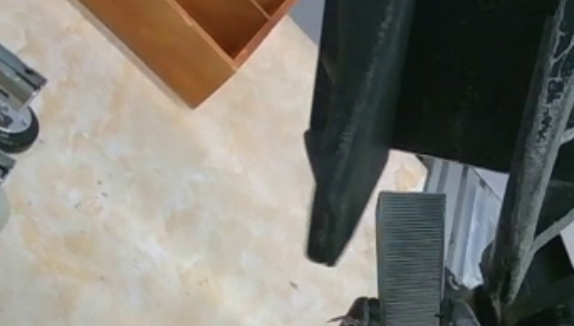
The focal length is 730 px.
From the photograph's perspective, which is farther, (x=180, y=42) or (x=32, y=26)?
(x=180, y=42)

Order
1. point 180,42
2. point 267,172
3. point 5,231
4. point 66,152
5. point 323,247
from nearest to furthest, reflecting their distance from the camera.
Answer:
point 323,247, point 5,231, point 66,152, point 180,42, point 267,172

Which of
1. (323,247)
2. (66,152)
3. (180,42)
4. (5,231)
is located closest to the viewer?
(323,247)

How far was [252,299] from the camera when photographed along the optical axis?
1.525 feet

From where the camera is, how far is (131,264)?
0.415 m

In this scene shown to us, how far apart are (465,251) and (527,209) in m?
0.494

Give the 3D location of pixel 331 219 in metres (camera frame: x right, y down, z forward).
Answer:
(0.008, 0.010, 0.132)

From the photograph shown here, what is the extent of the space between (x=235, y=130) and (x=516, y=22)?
15.02 inches

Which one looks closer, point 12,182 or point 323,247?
point 323,247

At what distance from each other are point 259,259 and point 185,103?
12.3 cm

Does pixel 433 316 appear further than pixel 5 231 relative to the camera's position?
No

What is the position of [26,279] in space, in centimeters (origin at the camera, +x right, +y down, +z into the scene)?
(-12.3, 5.7, 36.7)

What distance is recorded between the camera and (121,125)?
473 mm

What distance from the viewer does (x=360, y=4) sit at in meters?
0.153

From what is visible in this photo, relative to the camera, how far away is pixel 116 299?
1.297 feet

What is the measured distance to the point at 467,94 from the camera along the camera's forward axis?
0.194 meters

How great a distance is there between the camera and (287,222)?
20.96 inches

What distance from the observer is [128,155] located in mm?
462

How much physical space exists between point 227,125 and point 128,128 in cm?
9.2

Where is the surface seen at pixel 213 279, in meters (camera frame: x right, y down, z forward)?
(-0.043, 0.071, 0.451)

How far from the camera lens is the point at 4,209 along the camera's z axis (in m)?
0.374

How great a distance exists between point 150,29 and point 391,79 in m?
0.364

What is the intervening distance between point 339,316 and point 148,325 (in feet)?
0.523
